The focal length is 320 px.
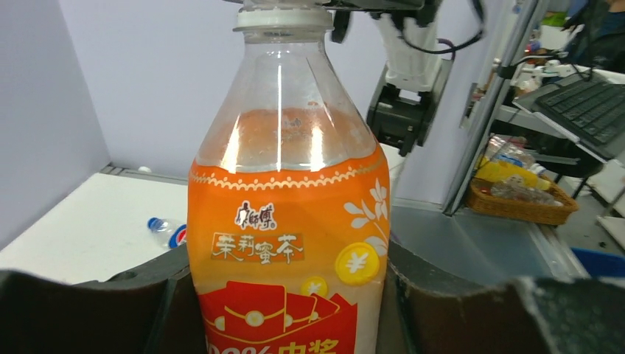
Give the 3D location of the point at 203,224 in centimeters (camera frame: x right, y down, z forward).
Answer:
(-2.8, 1.1, 8.3)

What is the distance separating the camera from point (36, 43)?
0.70 m

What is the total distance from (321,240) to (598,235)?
276.2 cm

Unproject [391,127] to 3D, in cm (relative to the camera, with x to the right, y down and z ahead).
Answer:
(12.1, -8.0, 47.5)

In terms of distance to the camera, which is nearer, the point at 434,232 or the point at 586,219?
the point at 434,232

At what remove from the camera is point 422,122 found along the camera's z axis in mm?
461

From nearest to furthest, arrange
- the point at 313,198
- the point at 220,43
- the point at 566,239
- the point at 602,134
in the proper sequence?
the point at 313,198 < the point at 602,134 < the point at 220,43 < the point at 566,239

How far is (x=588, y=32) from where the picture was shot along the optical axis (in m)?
0.47

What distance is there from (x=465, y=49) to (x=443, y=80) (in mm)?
364

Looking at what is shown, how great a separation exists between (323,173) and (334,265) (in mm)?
24

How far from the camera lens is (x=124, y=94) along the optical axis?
87.1 centimetres

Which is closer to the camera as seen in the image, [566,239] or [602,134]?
[602,134]

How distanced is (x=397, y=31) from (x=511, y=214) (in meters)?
0.76

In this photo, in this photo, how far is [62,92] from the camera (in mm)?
789

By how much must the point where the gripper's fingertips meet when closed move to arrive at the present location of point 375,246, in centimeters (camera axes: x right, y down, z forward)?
(2.3, 0.1, -6.4)

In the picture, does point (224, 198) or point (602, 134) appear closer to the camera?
point (224, 198)

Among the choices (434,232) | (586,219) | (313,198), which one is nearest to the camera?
(313,198)

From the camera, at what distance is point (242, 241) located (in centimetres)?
7.9

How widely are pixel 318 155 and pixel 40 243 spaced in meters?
0.88

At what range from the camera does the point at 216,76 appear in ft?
2.65

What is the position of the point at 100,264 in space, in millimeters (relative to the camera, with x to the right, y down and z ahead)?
(-447, 177, 672)

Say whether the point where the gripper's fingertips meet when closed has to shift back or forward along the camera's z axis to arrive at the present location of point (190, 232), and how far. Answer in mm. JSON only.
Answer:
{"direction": "back", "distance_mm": 62}

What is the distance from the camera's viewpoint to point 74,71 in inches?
32.21

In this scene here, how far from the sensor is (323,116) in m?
0.09

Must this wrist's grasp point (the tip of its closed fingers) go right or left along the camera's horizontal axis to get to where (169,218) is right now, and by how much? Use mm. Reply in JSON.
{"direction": "left", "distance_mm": 349}

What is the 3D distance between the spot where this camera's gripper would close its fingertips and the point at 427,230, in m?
0.76

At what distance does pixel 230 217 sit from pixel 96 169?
106.4 centimetres
